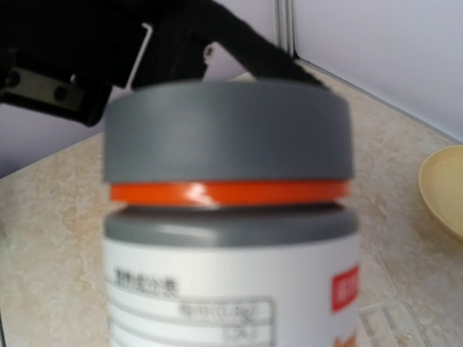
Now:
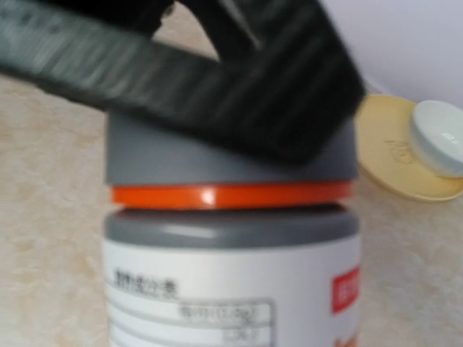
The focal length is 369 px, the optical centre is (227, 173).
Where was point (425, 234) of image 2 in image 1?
out of view
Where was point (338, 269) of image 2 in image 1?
moved
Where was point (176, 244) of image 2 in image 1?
moved
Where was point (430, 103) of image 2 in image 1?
out of view
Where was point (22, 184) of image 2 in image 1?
hidden
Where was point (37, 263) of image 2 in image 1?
hidden
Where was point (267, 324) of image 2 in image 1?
moved
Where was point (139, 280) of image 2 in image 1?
moved
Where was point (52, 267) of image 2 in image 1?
hidden
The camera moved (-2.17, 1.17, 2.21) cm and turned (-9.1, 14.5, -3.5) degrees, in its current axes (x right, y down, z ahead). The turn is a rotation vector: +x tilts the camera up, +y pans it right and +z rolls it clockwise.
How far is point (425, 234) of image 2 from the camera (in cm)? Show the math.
In image 1: out of view, so can't triangulate
Estimated depth ~ 41.5 cm
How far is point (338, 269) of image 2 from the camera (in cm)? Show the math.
In image 1: it moved, so can't triangulate
Estimated depth ~ 5.7 cm
